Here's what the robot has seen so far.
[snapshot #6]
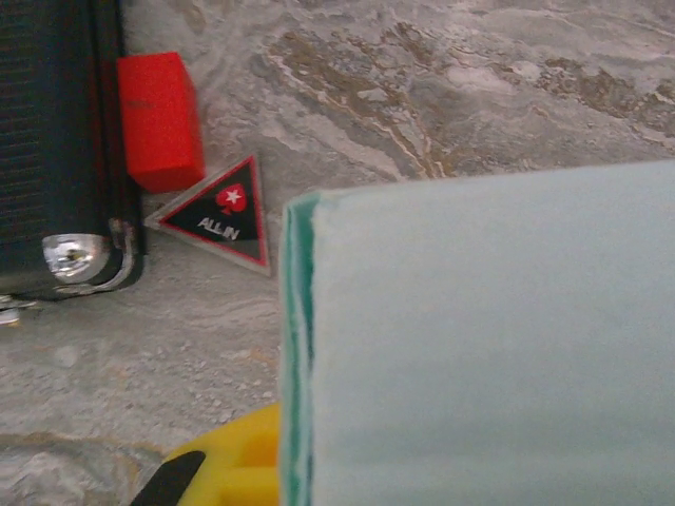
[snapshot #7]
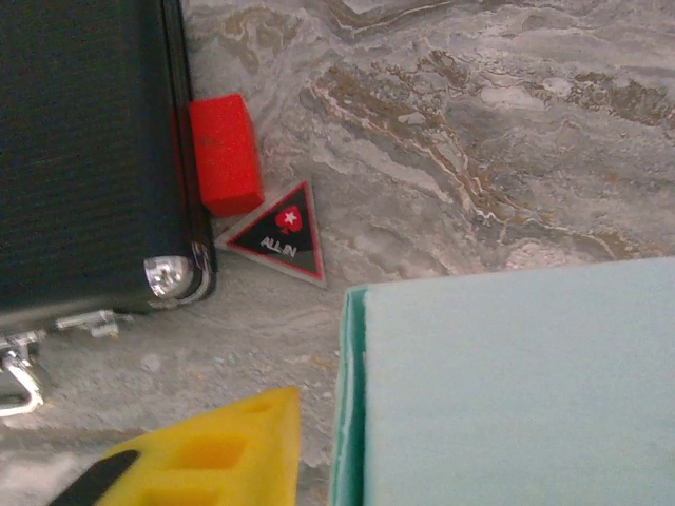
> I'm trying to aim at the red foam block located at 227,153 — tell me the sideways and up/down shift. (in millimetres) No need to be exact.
left 65 millimetres / up 25 millimetres
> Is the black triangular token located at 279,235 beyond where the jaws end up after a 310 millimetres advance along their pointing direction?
no
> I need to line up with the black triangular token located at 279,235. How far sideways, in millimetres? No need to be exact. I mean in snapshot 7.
left 38 millimetres
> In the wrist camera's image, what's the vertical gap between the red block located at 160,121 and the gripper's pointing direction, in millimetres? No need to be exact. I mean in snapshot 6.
up 44 millimetres
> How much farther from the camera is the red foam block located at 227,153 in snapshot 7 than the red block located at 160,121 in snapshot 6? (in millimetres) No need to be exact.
29 millimetres
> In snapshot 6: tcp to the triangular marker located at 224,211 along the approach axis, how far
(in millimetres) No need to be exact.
roughly 128 millimetres
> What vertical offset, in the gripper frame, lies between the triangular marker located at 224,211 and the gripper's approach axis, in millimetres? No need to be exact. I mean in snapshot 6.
up 1 millimetre
